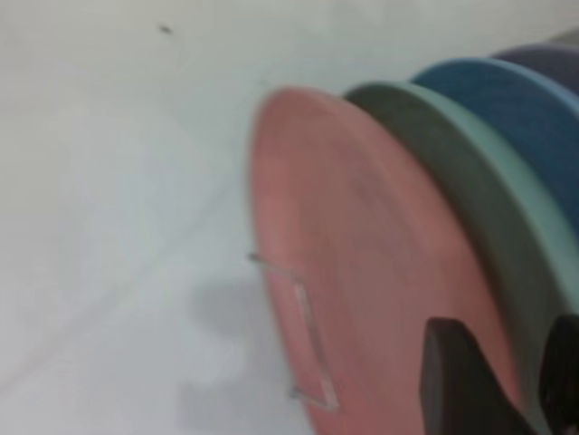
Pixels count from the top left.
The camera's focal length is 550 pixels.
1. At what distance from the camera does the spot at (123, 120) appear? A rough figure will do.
34 centimetres.
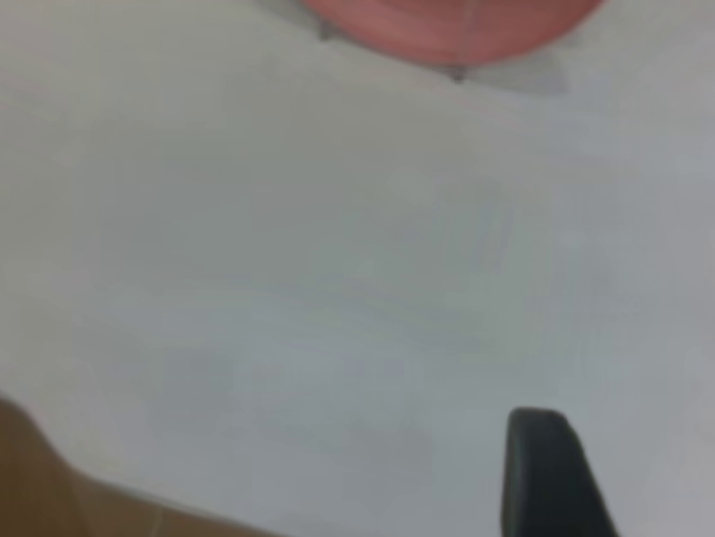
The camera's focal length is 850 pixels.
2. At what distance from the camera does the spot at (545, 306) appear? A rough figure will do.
47 centimetres.
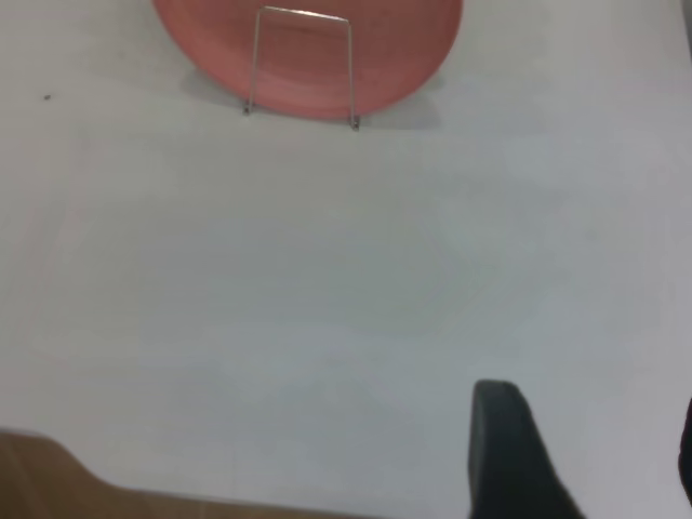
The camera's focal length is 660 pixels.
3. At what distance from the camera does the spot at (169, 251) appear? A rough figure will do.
45 centimetres.
